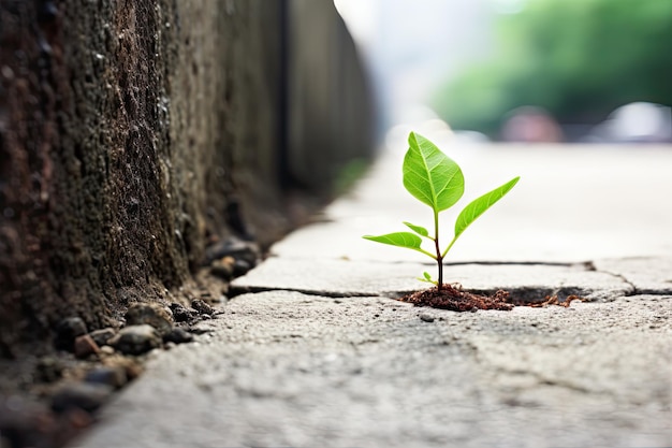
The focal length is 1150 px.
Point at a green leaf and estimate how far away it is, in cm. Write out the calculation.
Position in the image: (432, 174)
Edges: (408, 136), (451, 205)
Apparent size = √((451 − 408)² + (205 − 136)²) = 81 px
True size ≈ 4.9 cm
Depth = focal length × true size ÷ apparent size = 1150 × 4.9 ÷ 81 = 69.6 cm
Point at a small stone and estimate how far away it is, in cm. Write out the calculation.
Position in the image: (79, 396)
Edges: (52, 401), (111, 392)
Apparent size = √((111 − 52)² + (401 − 392)²) = 60 px
True size ≈ 2.9 cm
Depth = focal length × true size ÷ apparent size = 1150 × 2.9 ÷ 60 = 55.6 cm
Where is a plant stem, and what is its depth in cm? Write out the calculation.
Position in the image: (438, 250)
Edges: (435, 210), (440, 290)
Apparent size = √((440 − 435)² + (290 − 210)²) = 80 px
True size ≈ 4.9 cm
Depth = focal length × true size ÷ apparent size = 1150 × 4.9 ÷ 80 = 70.4 cm
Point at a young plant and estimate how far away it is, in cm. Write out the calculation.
Position in the image: (439, 197)
Edges: (429, 282), (438, 148)
Apparent size = √((438 − 429)² + (282 − 148)²) = 134 px
True size ≈ 8.0 cm
Depth = focal length × true size ÷ apparent size = 1150 × 8.0 ÷ 134 = 68.7 cm
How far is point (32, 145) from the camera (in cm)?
58.1
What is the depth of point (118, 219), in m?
0.671
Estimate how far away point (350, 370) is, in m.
0.589
